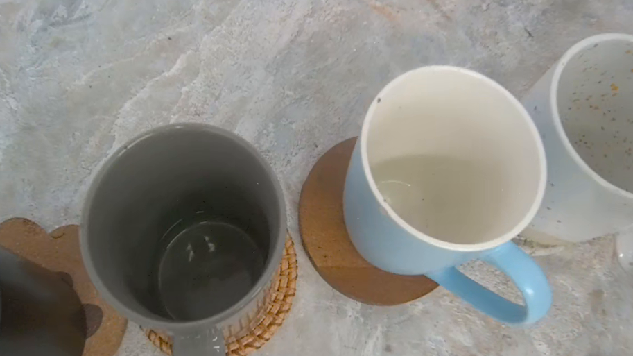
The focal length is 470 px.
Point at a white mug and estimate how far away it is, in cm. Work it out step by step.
Location: (622, 108)
Endpoints: (624, 269), (626, 34)
Size in pixels = √((626 − 624)² + (269 − 34)²) = 235 px
Actual size ≈ 14.9 cm
Depth = focal length × actual size / size in pixels = 470 × 14.9 / 235 = 29.8 cm
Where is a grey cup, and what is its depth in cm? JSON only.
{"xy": [170, 184], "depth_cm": 23.2}
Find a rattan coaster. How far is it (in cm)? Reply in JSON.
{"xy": [257, 334], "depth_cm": 28.5}
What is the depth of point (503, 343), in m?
0.296
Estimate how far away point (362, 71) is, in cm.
35.0
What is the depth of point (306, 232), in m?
0.299
